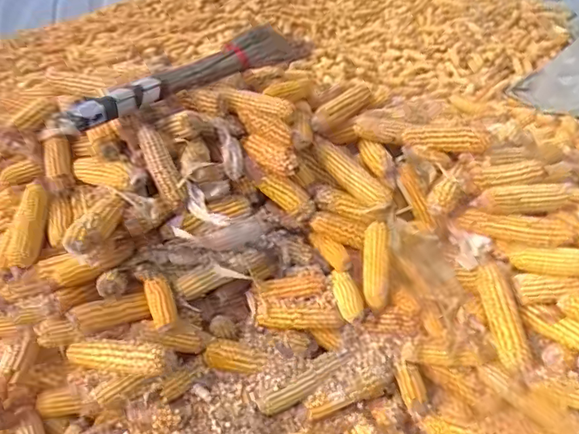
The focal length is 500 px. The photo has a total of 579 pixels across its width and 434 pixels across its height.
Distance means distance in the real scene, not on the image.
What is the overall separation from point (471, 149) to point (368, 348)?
1.361ft

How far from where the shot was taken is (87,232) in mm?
725

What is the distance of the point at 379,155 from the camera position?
1035mm

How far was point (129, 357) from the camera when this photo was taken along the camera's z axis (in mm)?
792

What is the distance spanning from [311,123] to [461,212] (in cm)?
33.5

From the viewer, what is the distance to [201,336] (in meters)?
0.883

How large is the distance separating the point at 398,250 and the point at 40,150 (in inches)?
26.84

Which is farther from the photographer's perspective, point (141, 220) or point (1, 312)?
point (1, 312)

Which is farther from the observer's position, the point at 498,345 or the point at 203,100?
the point at 203,100

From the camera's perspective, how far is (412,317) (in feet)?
2.998

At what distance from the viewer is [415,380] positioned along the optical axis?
90.0cm

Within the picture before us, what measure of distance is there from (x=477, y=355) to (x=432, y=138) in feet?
1.329

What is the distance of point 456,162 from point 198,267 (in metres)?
0.514

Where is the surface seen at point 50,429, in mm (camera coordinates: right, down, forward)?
(-402, 358, 839)

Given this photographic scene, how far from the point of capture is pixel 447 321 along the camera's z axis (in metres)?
0.905

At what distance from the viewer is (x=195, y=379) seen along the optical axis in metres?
0.873

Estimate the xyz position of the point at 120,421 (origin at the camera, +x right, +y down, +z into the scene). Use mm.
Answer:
(-279, 338, 823)

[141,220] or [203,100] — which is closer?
[141,220]

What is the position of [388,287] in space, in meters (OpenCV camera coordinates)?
(0.184, 0.132, 0.928)

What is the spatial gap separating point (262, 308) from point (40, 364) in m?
0.401

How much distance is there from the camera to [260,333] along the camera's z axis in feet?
2.973
